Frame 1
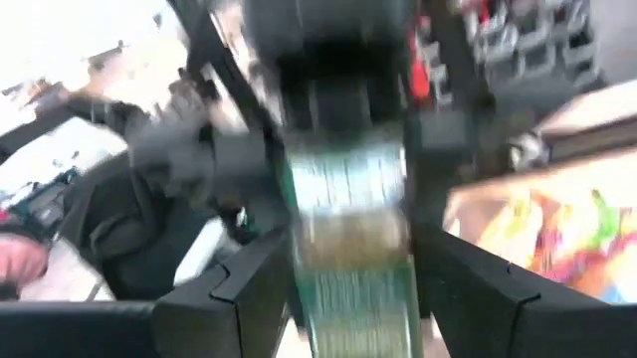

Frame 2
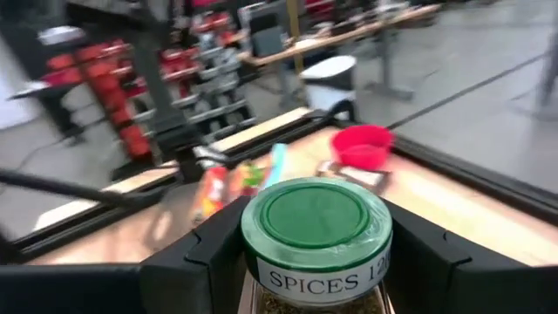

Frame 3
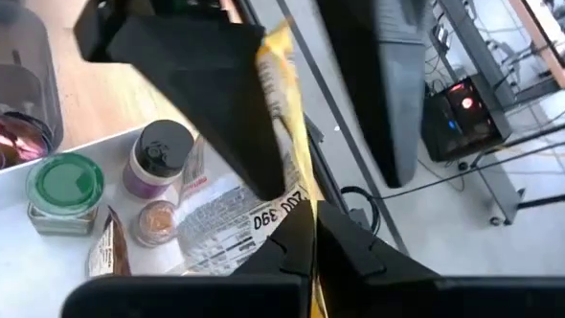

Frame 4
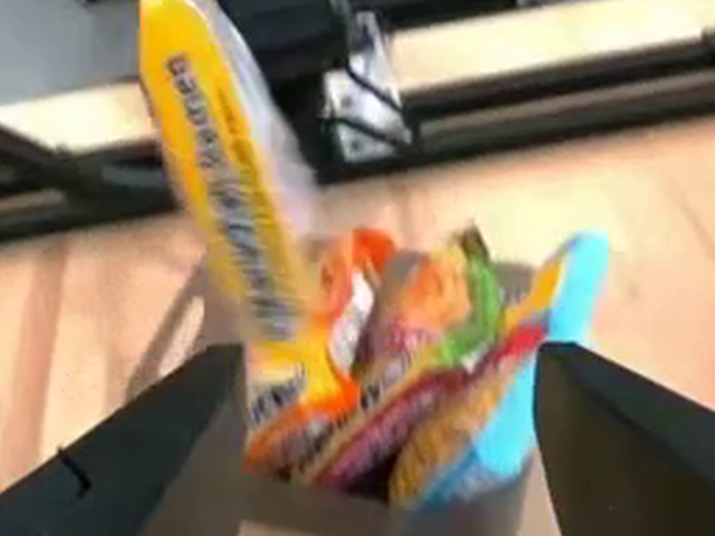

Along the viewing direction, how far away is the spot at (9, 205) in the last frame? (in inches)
~26.0 in
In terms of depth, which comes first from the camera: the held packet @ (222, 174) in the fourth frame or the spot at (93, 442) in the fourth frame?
the spot at (93, 442) in the fourth frame
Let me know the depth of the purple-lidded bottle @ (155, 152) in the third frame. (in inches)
~9.7 in
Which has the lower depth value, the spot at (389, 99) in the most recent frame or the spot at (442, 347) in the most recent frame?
the spot at (442, 347) in the most recent frame
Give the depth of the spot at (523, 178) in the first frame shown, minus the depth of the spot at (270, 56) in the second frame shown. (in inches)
-66.2 in
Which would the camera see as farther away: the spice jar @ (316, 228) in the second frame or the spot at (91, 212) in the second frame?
the spot at (91, 212) in the second frame
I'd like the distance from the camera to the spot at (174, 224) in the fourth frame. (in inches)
~25.4 in
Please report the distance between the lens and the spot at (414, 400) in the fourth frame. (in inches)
~15.6 in
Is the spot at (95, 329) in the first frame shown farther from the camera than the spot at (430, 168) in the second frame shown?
no
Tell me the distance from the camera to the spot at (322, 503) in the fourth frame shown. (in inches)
~17.0 in
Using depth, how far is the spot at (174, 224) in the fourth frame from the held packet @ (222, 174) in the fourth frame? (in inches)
~14.4 in
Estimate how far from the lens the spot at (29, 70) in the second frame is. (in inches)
~136.4 in
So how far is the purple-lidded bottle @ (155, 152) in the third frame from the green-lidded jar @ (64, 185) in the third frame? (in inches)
~2.6 in
